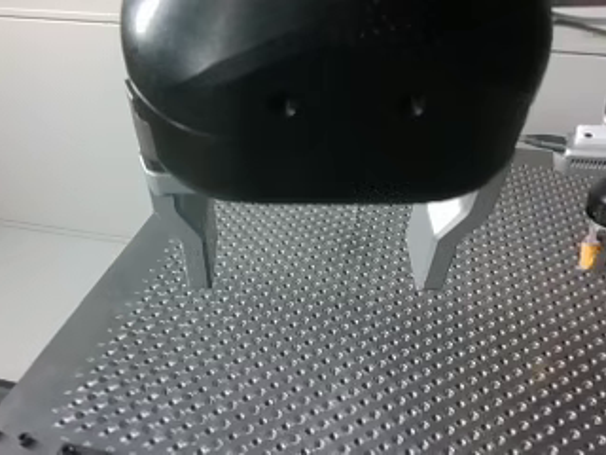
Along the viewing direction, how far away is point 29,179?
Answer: 70.7 in
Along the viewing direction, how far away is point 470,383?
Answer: 20.6 in
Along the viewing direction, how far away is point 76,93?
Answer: 62.7 in
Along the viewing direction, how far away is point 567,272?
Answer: 26.1 in
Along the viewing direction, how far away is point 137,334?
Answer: 21.8 in
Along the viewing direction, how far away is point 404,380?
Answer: 20.5 in
